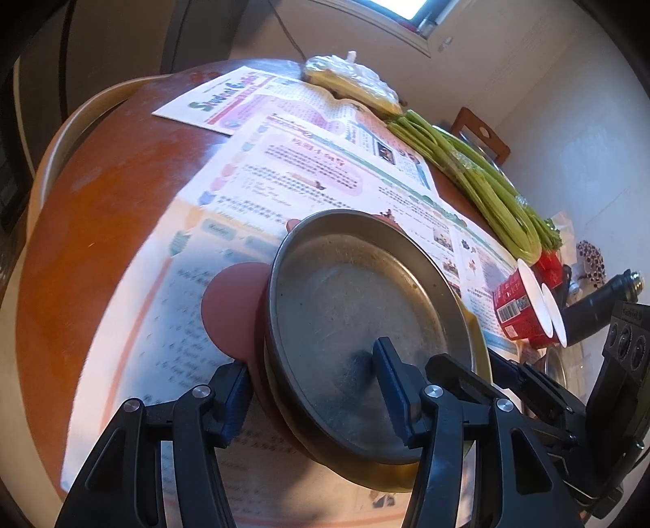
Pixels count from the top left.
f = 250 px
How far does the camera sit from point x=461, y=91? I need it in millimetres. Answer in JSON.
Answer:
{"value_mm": 930}
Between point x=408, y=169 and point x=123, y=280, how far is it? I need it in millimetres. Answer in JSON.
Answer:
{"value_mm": 368}
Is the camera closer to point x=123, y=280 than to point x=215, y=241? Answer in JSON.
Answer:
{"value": true}
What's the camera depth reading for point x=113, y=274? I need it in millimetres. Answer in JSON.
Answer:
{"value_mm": 107}
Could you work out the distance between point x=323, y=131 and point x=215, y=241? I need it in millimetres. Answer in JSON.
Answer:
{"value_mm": 211}
